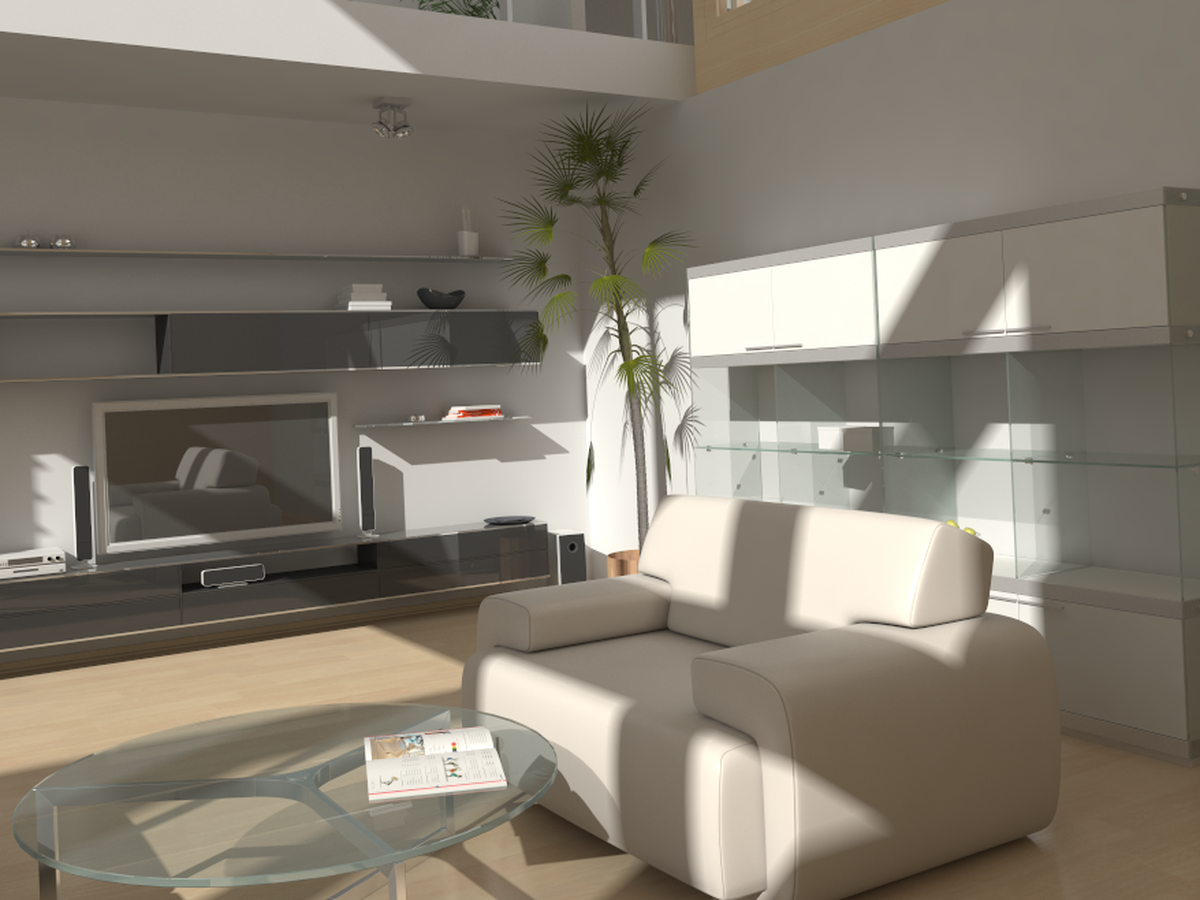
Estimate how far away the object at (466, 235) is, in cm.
684.5
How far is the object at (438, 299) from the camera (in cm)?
670.5
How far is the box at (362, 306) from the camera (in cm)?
647.3
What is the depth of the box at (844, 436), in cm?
513.4
